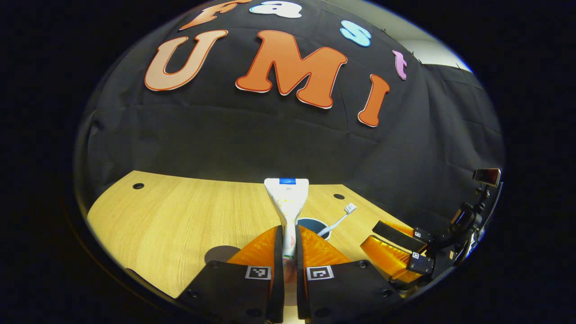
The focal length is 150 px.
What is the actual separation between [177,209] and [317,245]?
18.17 inches

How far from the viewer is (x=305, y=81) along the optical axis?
43.9cm

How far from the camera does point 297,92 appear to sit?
454 mm

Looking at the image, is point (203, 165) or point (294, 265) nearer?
point (294, 265)

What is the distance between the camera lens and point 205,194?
0.47 m

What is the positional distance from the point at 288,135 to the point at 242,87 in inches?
10.14

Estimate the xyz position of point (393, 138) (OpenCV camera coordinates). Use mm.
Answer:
(620, -183, 675)

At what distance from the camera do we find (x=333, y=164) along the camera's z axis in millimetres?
664

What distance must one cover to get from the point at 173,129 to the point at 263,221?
0.48 meters

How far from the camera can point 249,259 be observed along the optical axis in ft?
0.25

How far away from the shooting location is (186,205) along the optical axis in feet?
1.23

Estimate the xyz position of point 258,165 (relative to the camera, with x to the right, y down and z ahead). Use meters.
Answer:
(-0.122, -0.001, 0.558)

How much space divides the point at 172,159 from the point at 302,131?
52.9 cm

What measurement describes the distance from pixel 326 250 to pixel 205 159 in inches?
20.77

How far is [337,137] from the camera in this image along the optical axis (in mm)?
601

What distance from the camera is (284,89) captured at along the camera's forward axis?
1.417 ft

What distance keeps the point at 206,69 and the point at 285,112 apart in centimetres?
34.7

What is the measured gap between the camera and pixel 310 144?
1.890ft

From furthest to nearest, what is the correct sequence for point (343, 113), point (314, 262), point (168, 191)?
point (343, 113), point (168, 191), point (314, 262)

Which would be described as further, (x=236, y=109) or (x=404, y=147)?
(x=404, y=147)

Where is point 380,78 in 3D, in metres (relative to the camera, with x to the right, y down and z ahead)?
(0.466, -0.504, 0.492)

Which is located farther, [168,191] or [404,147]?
[404,147]

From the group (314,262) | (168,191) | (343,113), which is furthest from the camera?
(343,113)
